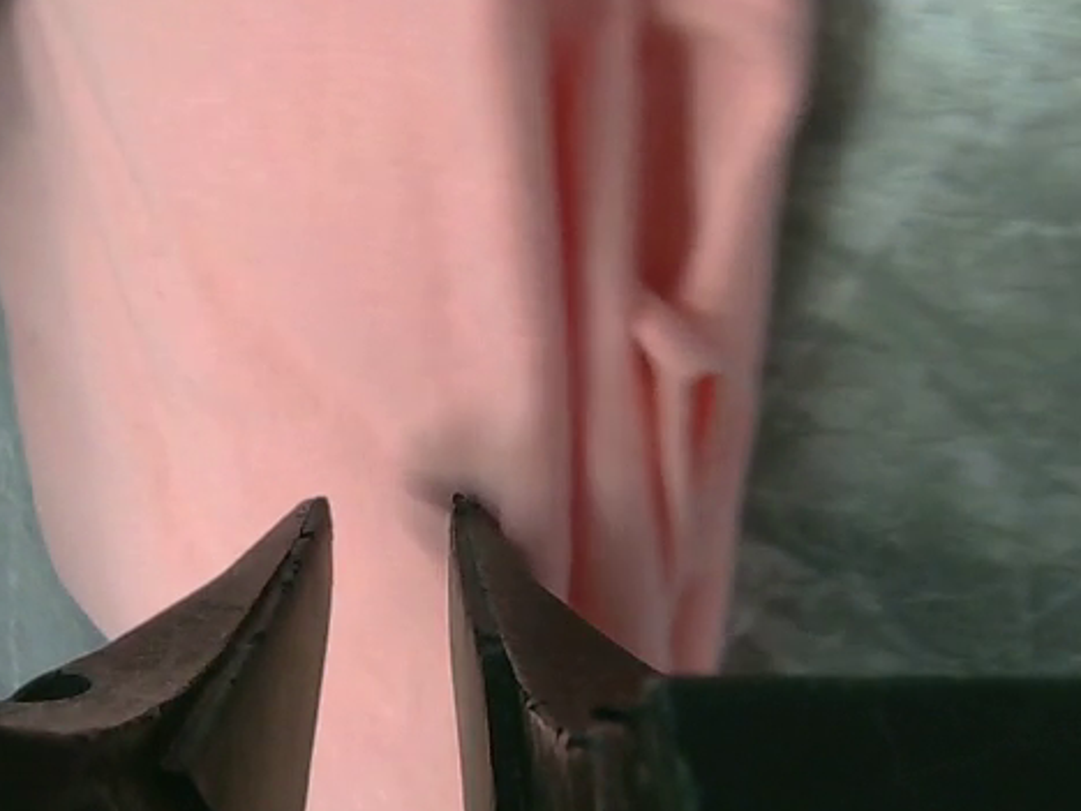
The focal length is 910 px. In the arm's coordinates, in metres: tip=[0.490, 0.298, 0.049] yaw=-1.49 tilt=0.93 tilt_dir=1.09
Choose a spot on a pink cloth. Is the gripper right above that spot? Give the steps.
Pink cloth: pixel (384, 158)
Spot straight below the gripper: (429, 500)
Gap right in the picture ≈ -0.008 m
Gap up in the picture ≈ 0.056 m
Picture right, in the arm's axes = (cos(yaw), sin(yaw)) = (cos(-1.49), sin(-1.49)) = (0.081, -0.997)
Picture up, in the arm's axes = (-sin(yaw), cos(yaw)) = (0.997, 0.081)
Move = gap right · picture right + gap up · picture up = -0.008 · (0.081, -0.997) + 0.056 · (0.997, 0.081) = (0.055, 0.013) m
New position = tip + move = (0.490, 0.298) + (0.055, 0.013) = (0.545, 0.311) m
Distance to move = √(0.055² + 0.013²) = 0.057 m
Lined up (within 0.02 m)? 0.057 ≥ 0.02, so no
